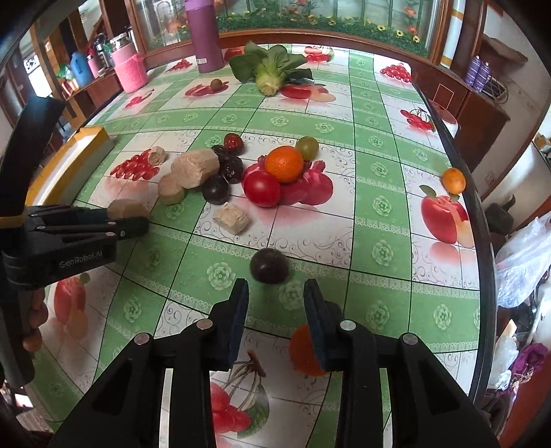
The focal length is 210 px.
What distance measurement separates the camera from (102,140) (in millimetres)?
227

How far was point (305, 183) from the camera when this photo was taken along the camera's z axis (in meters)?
0.195

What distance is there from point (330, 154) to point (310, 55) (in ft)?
1.145

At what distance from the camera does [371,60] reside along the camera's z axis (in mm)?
327

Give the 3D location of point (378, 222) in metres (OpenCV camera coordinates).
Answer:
(0.093, -0.007, 0.173)

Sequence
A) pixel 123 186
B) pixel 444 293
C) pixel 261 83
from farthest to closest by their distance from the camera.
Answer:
pixel 261 83, pixel 123 186, pixel 444 293

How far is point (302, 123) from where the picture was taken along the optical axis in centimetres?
24.2

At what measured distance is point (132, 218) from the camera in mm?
157

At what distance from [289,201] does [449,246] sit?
169 millimetres

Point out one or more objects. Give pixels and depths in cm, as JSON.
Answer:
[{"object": "orange mandarin", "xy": [305, 351], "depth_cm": 11.3}]

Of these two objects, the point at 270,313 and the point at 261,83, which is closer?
the point at 270,313

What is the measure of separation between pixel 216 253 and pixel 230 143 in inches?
4.54

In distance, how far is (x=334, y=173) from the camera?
201mm

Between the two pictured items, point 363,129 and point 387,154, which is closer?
point 387,154

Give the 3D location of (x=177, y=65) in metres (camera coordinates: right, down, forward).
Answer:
(-0.284, -0.485, 0.433)

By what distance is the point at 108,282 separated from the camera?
15.4 cm

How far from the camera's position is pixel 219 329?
0.244 ft

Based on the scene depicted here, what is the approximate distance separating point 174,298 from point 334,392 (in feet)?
0.458
